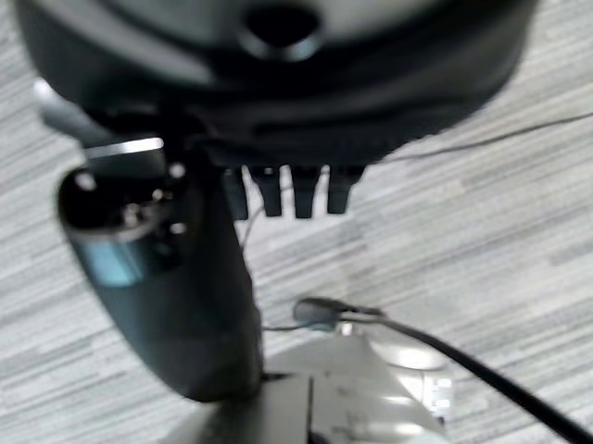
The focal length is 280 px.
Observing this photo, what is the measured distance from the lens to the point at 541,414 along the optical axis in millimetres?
98

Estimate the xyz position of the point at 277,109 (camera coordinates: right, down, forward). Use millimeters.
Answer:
(-3, -23, 54)

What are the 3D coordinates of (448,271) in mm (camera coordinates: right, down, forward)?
(321, 84, 583)

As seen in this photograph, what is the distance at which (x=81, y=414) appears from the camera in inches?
25.26

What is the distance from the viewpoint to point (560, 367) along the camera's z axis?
57.1cm

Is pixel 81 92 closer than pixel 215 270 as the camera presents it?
Yes

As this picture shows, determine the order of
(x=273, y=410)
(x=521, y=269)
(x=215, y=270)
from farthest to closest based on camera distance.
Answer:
(x=521, y=269) > (x=273, y=410) > (x=215, y=270)

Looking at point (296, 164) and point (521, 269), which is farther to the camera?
point (521, 269)

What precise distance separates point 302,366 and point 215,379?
0.10m

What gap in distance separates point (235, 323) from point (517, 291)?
695 mm

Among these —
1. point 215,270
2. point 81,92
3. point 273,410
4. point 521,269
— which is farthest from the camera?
point 521,269

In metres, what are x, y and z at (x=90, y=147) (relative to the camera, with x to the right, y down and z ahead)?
(-0.042, -0.017, 0.057)

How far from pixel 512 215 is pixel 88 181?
2.367ft

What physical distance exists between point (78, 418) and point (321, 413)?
0.83 meters

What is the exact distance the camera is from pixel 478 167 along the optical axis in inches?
23.01

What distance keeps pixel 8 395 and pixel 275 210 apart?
97.3 centimetres

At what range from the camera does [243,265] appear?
8.2 cm

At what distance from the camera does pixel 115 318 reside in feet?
0.23

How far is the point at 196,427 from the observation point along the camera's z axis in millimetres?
106

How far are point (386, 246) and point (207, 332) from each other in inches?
22.16

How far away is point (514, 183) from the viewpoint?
58.4 centimetres

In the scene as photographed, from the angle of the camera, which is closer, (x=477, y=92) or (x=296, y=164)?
(x=477, y=92)

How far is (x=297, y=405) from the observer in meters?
0.12
